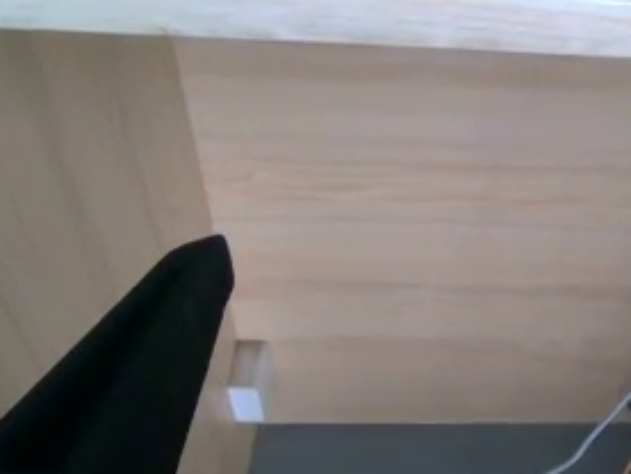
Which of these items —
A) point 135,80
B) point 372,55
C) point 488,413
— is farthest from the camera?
point 488,413

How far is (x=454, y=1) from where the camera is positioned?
0.202m

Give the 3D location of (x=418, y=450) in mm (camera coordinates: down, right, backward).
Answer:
(307, 143, -1048)

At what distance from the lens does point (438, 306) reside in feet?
2.982

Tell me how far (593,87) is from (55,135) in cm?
46.8

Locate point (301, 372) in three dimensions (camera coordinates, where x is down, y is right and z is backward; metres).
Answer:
(0.183, -0.018, -1.009)

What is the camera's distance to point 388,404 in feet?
3.462

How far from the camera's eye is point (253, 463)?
106.5 centimetres

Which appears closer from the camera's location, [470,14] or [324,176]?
[470,14]

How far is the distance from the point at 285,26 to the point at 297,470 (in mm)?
925

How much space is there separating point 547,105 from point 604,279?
26.7 cm

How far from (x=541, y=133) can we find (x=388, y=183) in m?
0.164

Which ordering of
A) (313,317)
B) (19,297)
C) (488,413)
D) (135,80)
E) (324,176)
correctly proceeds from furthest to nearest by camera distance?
1. (488,413)
2. (313,317)
3. (324,176)
4. (135,80)
5. (19,297)

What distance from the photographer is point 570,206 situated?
2.590ft

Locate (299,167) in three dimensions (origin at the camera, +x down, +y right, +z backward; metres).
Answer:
(-0.066, -0.015, -0.773)

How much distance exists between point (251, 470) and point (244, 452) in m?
0.042

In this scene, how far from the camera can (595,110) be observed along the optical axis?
70.8 centimetres

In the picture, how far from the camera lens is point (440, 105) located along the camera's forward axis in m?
0.716

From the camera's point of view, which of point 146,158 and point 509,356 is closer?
point 146,158

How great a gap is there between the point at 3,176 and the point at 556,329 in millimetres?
705

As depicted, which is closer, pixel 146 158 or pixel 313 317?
pixel 146 158

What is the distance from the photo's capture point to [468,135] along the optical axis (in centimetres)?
73.6

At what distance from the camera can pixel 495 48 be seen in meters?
0.210
